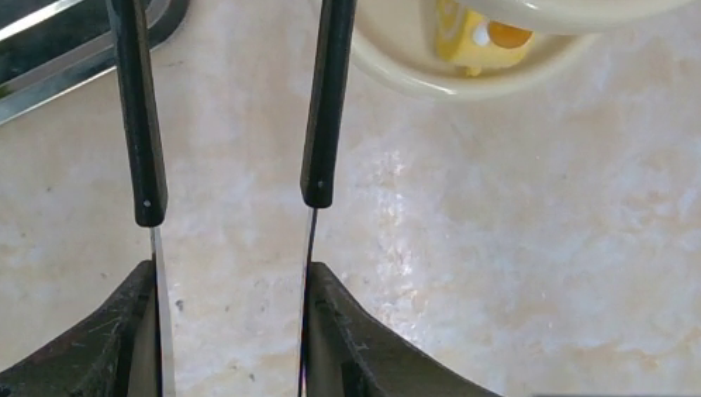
Along the camera's viewing axis, the spot at pixel (93,232) is 12.2 inches out.
The spot at pixel (608,93) lies at a distance from the spot at pixel (698,102) of about 1.9 inches.
The depth of the spot at pixel (698,102) is 13.8 inches.
The camera sees the spot at pixel (111,213) at a depth of 12.2 inches.
In camera coordinates, the spot at pixel (299,256) has a depth of 12.9 inches.
Along the camera's viewing axis, the spot at pixel (608,93) is 13.4 inches out.
The camera sees the spot at pixel (597,387) at a depth of 14.3 inches.
From the viewpoint of this photo, the spot at pixel (285,158) is 12.6 inches away.
